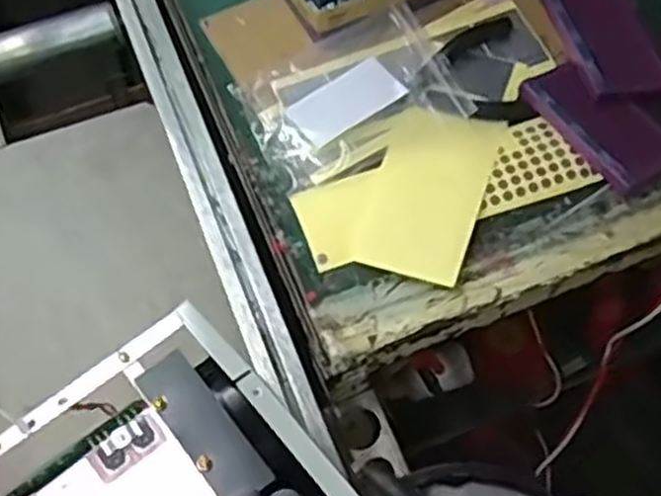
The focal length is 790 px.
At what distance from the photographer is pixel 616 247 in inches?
27.70

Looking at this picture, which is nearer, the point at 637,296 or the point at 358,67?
the point at 358,67

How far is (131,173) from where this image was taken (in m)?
0.78

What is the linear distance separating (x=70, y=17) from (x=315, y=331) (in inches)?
19.22

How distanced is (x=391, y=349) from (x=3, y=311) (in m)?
0.35

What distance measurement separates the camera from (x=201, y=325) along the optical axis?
21.86 inches

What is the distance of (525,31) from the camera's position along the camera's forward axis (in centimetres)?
82.8

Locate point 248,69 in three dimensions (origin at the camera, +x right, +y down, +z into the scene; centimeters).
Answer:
(-8.1, -17.6, 81.6)

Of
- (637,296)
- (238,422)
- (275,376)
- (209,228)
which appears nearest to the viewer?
(238,422)

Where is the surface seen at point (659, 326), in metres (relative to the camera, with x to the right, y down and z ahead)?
(0.606, 0.145, 1.418)

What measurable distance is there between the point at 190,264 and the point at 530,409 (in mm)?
552

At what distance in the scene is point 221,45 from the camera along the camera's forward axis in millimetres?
831

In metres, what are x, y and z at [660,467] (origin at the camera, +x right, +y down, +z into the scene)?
(0.630, 0.418, 1.441)

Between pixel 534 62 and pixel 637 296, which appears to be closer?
pixel 534 62

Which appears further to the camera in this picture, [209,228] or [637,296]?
[637,296]

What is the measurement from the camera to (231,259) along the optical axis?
2.420ft

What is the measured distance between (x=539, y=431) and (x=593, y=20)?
598 mm

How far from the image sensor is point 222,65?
0.82 metres

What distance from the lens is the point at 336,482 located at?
0.48m

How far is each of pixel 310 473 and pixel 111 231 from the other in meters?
0.36

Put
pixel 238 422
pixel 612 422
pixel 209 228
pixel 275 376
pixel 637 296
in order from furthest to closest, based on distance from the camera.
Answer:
pixel 612 422 → pixel 637 296 → pixel 209 228 → pixel 275 376 → pixel 238 422

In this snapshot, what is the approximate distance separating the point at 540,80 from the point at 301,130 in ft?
0.76

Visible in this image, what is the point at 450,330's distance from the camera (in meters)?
0.69
